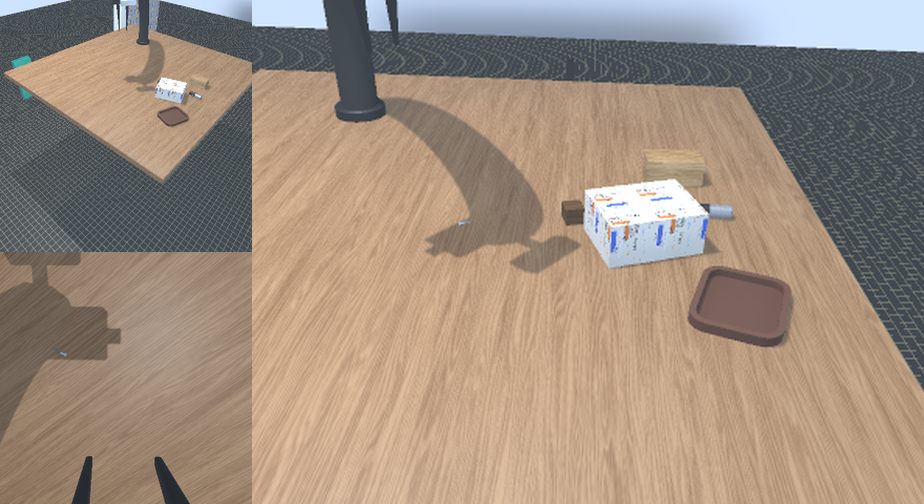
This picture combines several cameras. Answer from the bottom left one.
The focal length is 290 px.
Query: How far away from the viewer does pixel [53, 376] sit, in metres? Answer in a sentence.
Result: The distance between the lens and pixel [53, 376] is 0.390 metres.
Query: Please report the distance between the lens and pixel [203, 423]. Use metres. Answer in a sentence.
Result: The estimated depth of pixel [203, 423] from the camera is 0.413 metres.
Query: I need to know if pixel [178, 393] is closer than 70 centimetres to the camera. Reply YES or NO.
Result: YES
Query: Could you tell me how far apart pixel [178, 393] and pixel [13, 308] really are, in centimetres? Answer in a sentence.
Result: The vector from pixel [178, 393] to pixel [13, 308] has a length of 24.5 centimetres.
